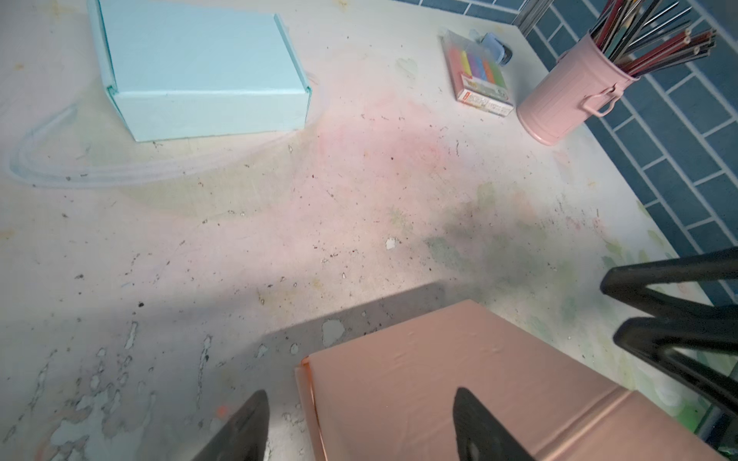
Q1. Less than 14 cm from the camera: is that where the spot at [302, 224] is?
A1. no

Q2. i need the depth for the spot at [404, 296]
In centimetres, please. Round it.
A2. It's roughly 25 cm from the lens.

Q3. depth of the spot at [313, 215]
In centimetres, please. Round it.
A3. Looks like 25 cm.

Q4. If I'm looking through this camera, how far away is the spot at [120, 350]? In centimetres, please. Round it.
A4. Approximately 17 cm.

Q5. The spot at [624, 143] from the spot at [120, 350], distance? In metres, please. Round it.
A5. ~0.84 m

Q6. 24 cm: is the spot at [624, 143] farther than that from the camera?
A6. yes

